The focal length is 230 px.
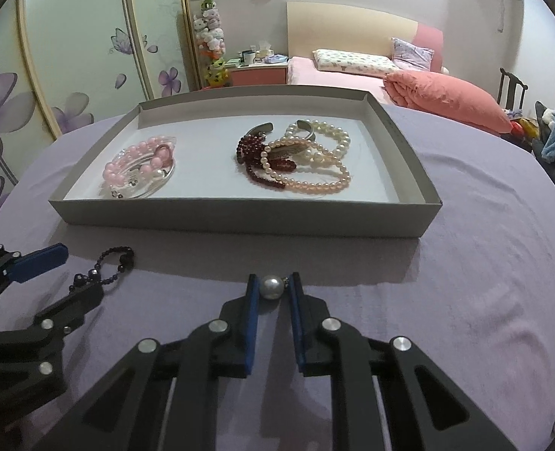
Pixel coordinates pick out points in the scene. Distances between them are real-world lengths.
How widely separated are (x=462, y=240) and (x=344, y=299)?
11.4cm

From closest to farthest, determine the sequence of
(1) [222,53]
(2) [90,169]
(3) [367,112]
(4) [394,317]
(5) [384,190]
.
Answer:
(4) [394,317]
(5) [384,190]
(2) [90,169]
(3) [367,112]
(1) [222,53]

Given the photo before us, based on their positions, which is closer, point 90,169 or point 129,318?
point 129,318

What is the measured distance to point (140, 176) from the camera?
18.1cm

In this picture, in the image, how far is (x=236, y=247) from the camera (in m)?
0.15

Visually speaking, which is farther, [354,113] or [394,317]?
[354,113]

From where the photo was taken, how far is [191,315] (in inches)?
4.62

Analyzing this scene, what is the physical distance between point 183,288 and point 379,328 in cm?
11.4

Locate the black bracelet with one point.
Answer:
[114, 266]

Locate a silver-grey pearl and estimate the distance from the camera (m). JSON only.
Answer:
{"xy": [272, 287], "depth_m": 0.118}

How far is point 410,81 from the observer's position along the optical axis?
844 millimetres

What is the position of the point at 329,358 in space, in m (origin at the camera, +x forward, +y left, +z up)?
(0.064, -0.016, -0.042)

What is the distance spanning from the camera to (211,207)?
12.8cm

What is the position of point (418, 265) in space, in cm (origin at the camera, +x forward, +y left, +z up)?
(13.1, -9.2, -2.6)

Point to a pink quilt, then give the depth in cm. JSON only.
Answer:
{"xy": [445, 95], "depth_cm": 75.0}

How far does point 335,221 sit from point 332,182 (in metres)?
0.06

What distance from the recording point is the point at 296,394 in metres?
0.09

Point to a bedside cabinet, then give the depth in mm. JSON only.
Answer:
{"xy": [256, 69], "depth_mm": 1510}

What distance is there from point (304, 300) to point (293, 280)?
2.2cm

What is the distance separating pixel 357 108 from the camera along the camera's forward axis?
9.97 inches

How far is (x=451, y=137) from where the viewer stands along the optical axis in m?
0.25
